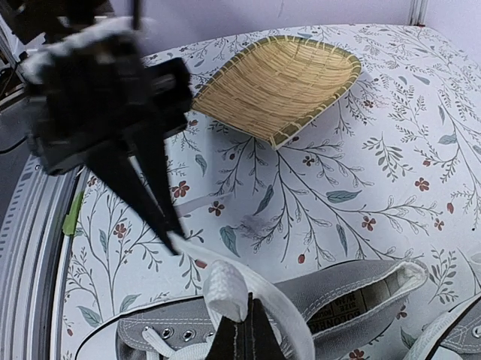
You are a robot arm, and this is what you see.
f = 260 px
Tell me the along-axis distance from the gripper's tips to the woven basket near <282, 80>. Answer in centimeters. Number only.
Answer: 29
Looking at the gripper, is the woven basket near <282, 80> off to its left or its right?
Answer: right
